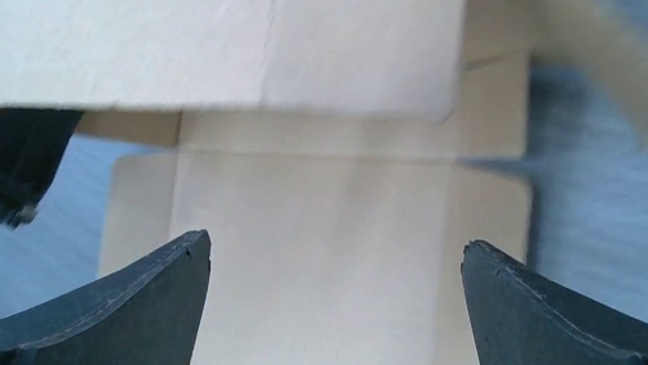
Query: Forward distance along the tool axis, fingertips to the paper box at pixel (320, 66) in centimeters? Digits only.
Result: 4.2
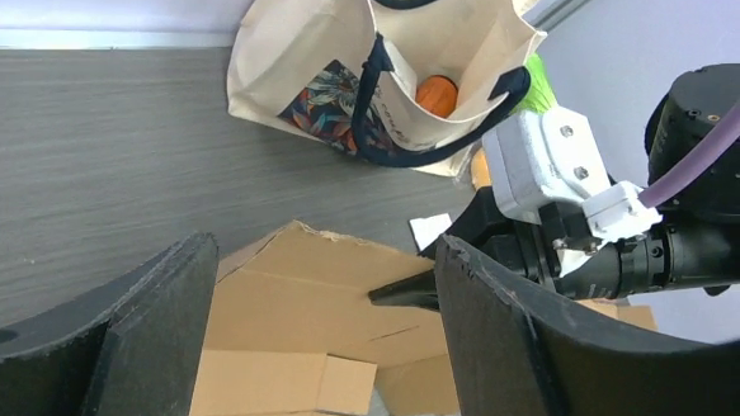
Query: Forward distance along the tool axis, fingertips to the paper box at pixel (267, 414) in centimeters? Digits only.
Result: 5.3
